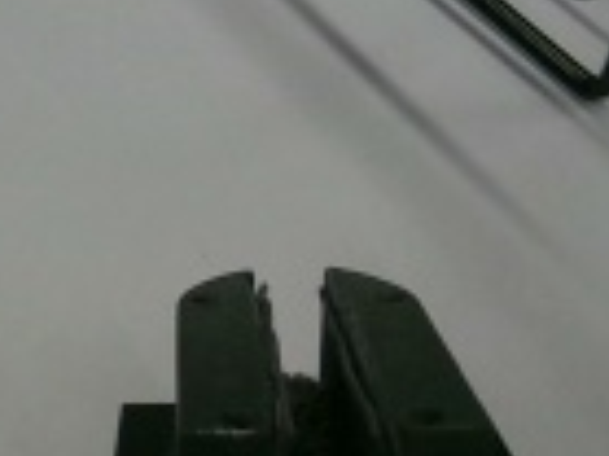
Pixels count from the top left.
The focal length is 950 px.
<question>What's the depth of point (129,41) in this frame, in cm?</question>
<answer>I'd estimate 18.1 cm.</answer>
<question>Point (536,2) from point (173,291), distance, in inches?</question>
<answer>Roughly 3.6 in.</answer>
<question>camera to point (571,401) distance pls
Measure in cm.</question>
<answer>It's 14.5 cm away.</answer>
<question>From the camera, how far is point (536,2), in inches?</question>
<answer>Roughly 7.4 in from the viewpoint.</answer>
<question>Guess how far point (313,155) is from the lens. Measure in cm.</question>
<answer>Maybe 16.8 cm.</answer>
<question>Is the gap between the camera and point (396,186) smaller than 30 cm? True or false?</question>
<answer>True.</answer>
